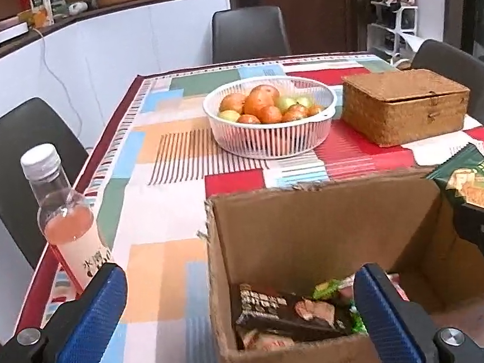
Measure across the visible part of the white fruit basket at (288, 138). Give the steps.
Actual span ≈ 21.8 cm
Edge pixels: (209, 120), (334, 115)
Apparent span = √((334 - 209)² + (120 - 115)²) = 125 px
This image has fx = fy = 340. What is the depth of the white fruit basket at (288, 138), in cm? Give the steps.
Distance = focal length × actual span / apparent span = 340 × 21.8 / 125 = 59.3 cm
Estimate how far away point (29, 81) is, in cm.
120.0
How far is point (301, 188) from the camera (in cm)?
27.9
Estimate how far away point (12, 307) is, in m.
0.910
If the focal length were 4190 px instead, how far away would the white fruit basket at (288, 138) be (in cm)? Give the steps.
Distance = focal length × actual span / apparent span = 4190 × 21.8 / 125 = 730.7 cm
